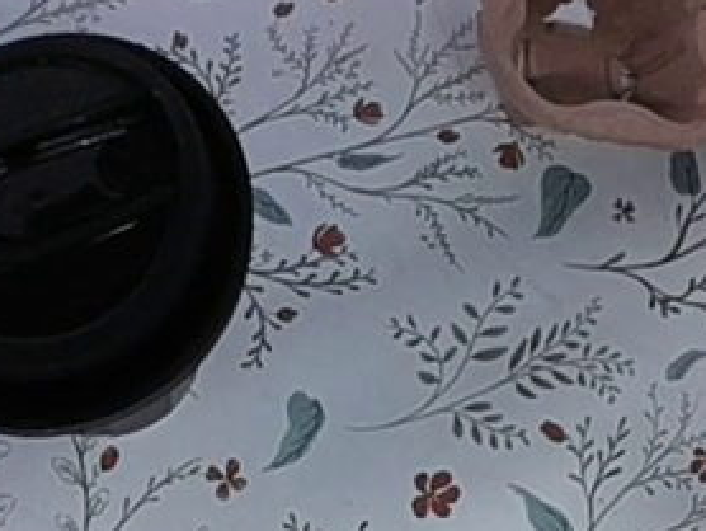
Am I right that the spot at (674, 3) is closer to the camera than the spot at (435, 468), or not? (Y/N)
N

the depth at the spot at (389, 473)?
Around 0.277 m.

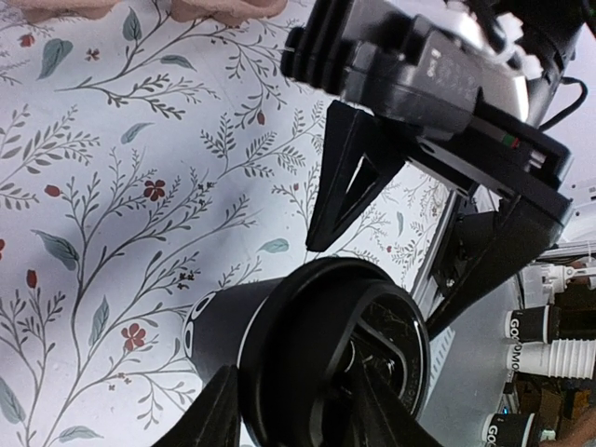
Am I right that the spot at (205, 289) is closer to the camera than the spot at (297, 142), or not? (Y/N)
Y

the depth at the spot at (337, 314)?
Around 0.090 m.

